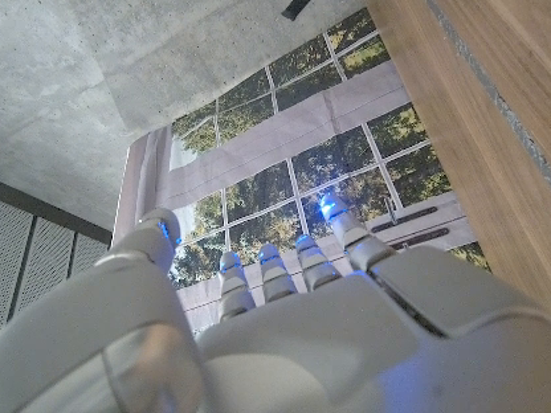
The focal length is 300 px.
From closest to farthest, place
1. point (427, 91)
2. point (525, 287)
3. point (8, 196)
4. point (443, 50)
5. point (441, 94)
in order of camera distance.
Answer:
point (525, 287) → point (443, 50) → point (441, 94) → point (427, 91) → point (8, 196)

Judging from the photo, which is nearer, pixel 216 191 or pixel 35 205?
pixel 216 191

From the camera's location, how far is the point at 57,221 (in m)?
1.387

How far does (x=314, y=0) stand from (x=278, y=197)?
0.537 m

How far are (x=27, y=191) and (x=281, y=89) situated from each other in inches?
47.45

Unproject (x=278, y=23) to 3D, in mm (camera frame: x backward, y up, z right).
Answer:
(-888, 487, 9)

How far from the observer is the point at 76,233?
4.773 ft

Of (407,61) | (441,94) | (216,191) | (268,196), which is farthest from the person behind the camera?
(216,191)

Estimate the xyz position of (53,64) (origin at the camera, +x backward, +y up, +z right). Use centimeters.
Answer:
(-90.4, 39.0, -66.4)

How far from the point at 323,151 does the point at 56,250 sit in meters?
1.317

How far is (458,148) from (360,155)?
22.3 cm

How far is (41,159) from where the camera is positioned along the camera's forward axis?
46.26 inches

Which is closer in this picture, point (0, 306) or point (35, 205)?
point (0, 306)

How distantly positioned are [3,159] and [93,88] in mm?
531

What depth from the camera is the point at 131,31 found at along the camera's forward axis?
0.852 meters

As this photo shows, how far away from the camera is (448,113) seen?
48.6cm

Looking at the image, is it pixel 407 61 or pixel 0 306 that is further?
pixel 0 306

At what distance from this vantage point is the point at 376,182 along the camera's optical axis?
638 millimetres

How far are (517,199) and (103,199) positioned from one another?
1526mm

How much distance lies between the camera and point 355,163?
0.678m

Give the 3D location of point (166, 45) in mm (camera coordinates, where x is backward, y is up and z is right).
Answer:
(-893, 432, -321)

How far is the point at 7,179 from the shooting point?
1.224 metres

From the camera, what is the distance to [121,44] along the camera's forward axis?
34.47 inches
